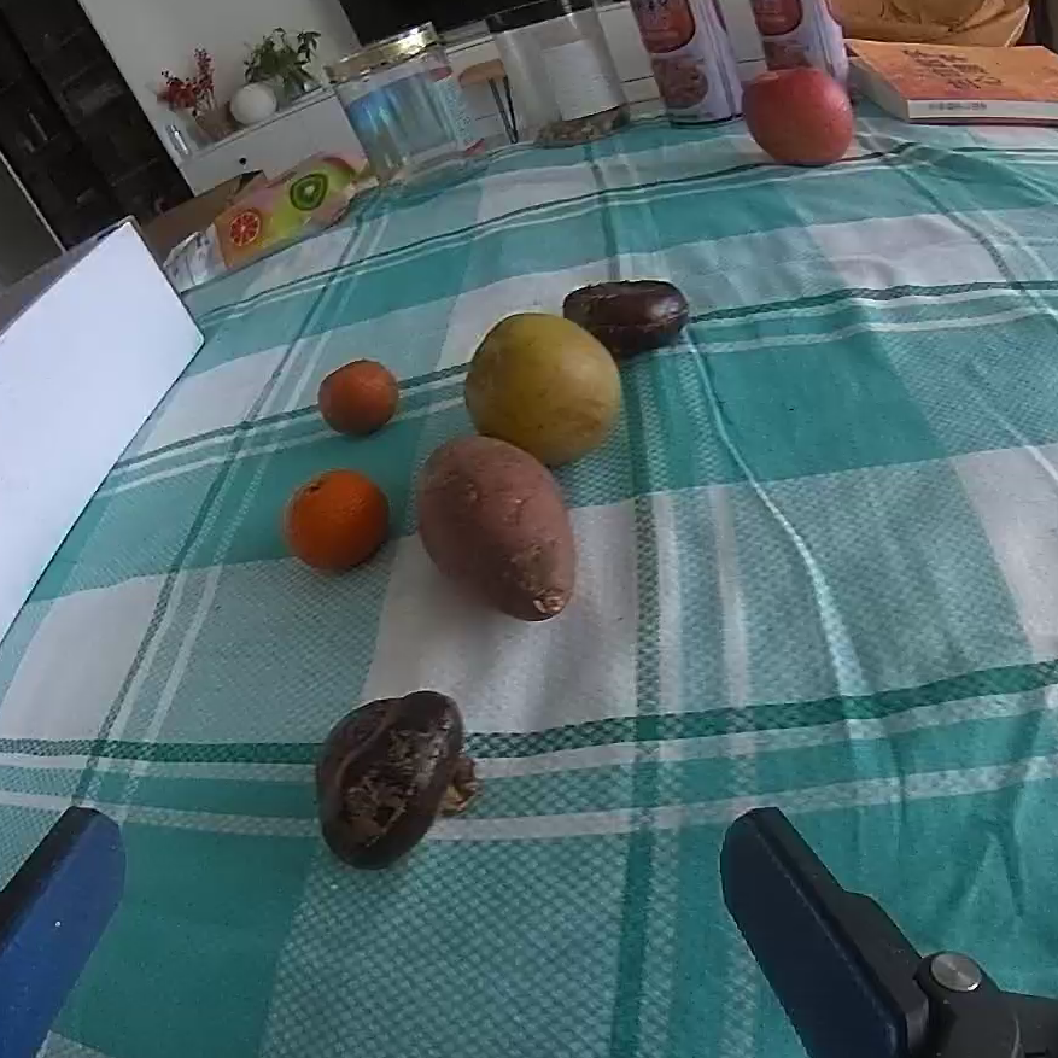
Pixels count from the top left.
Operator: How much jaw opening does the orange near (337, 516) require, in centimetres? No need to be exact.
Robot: Looks like 3 centimetres.
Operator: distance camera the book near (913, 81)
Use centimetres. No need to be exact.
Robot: The book near (913, 81) sits about 32 centimetres away.
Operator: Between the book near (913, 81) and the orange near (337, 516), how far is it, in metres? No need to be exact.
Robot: About 0.49 metres apart.
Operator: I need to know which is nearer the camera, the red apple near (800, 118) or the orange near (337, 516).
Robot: It's the orange.
